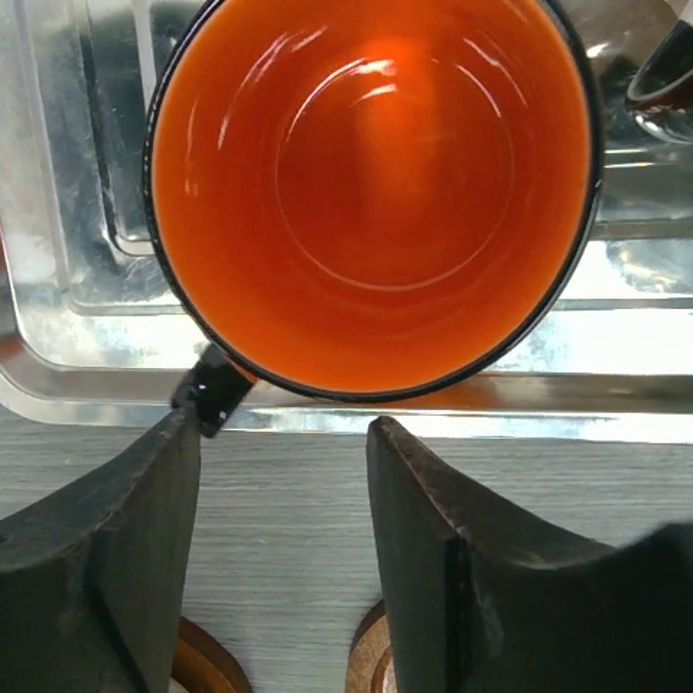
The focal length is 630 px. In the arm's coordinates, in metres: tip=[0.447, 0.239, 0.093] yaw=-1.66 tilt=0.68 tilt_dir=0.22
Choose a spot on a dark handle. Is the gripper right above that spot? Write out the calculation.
Dark handle: at (214, 386)
Spot straight below the gripper: (336, 357)
Offset right in the picture ≈ -0.014 m
Offset up in the picture ≈ 0.012 m (as if seen from straight overhead; perspective puts the point's pixel below the landing spot)
Picture right, in the arm's axes = (cos(yaw), sin(yaw)) = (cos(-1.66), sin(-1.66)) = (-0.089, -0.996)
Picture up, in the arm's axes = (-sin(yaw), cos(yaw)) = (0.996, -0.089)
Move = offset right · picture right + offset up · picture up = -0.014 · (-0.089, -0.996) + 0.012 · (0.996, -0.089) = (0.013, 0.013) m
Goal = tip + move = (0.447, 0.239) + (0.013, 0.013) = (0.460, 0.252) m
Distance to move = √(0.013² + 0.013²) = 0.018 m
Lined up (within 0.02 m)? 0.018 < 0.02, so yes
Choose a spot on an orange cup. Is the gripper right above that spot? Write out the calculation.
Orange cup: at (376, 147)
Spot straight below the gripper: (336, 357)
Offset right in the picture ≈ 0.019 m
Offset up in the picture ≈ 0.065 m
Picture right, in the arm's axes = (cos(yaw), sin(yaw)) = (cos(-1.66), sin(-1.66)) = (-0.089, -0.996)
Picture up, in the arm's axes = (-sin(yaw), cos(yaw)) = (0.996, -0.089)
Move = offset right · picture right + offset up · picture up = 0.019 · (-0.089, -0.996) + 0.065 · (0.996, -0.089) = (0.063, -0.025) m
Goal = tip + move = (0.447, 0.239) + (0.063, -0.025) = (0.510, 0.214) m
Distance to move = √(0.063² + (-0.025)²) = 0.068 m
Lined up (within 0.02 m)? 0.068 ≥ 0.02, so no
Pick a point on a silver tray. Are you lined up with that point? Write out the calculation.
Silver tray: at (647, 364)
Spot straight below the gripper: (336, 357)
Offset right in the picture ≈ 0.101 m
Offset up in the picture ≈ 0.004 m
Picture right, in the arm's axes = (cos(yaw), sin(yaw)) = (cos(-1.66), sin(-1.66)) = (-0.089, -0.996)
Picture up, in the arm's axes = (-sin(yaw), cos(yaw)) = (0.996, -0.089)
Move = offset right · picture right + offset up · picture up = 0.101 · (-0.089, -0.996) + 0.004 · (0.996, -0.089) = (-0.005, -0.101) m
Goal = tip + move = (0.447, 0.239) + (-0.005, -0.101) = (0.442, 0.138) m
Distance to move = √((-0.005)² + (-0.101)²) = 0.101 m
Lined up (within 0.02 m)? 0.101 ≥ 0.02, so no
